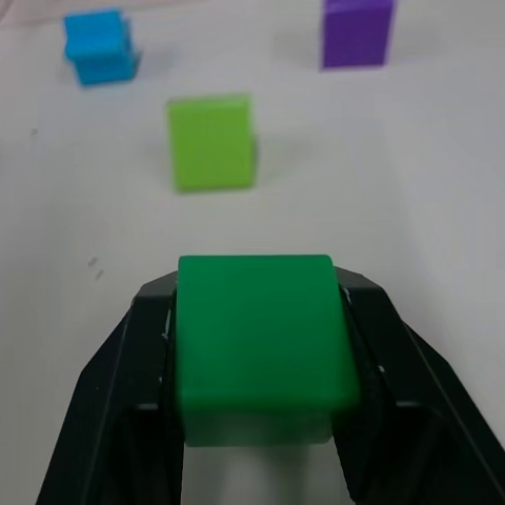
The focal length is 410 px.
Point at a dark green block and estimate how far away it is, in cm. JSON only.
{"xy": [260, 335], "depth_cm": 6.8}
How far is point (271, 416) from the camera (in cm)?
6.4
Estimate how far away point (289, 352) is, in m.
0.066
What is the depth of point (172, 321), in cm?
6.9
